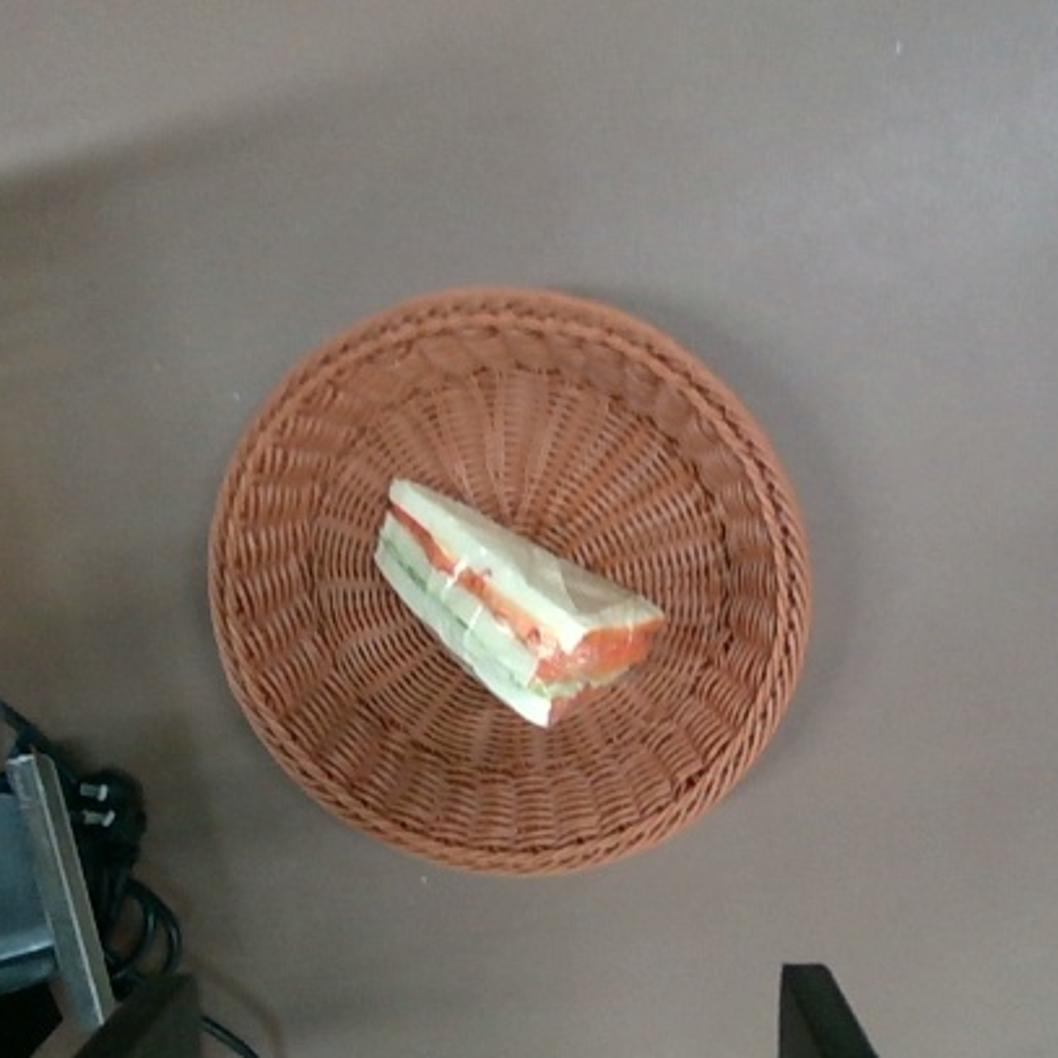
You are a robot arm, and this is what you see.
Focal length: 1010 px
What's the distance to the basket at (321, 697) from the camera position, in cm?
53.4
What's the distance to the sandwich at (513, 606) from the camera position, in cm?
46.8
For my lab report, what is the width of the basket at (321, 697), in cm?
29.5
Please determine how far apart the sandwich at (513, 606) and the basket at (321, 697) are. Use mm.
138
